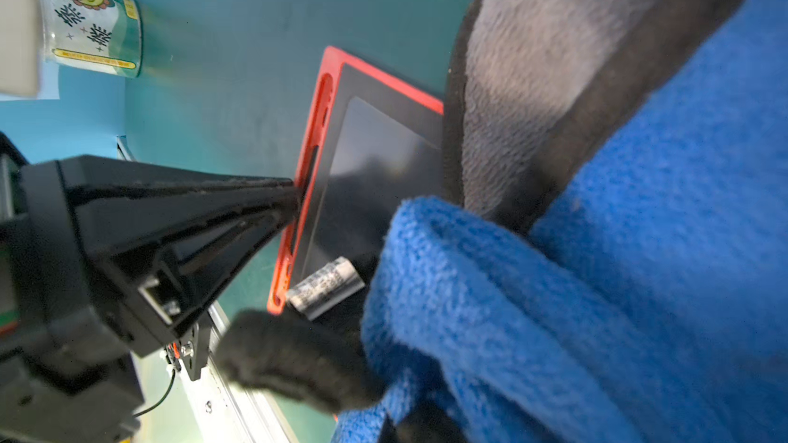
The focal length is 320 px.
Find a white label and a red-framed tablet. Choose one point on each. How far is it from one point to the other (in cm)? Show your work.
White label: at (336, 281), depth ≈ 11.9 cm
Red-framed tablet: at (371, 158), depth ≈ 12.8 cm
Gap in the image plane ≈ 4.7 cm
Depth gap = 12.8 - 11.9 = 0.9 cm
Distance = √(gap in the image plane² + depth gap²) = √(4.7² + 0.9²) = 4.8 cm
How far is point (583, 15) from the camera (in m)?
0.07
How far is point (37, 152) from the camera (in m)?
0.43
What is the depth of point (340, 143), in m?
0.14
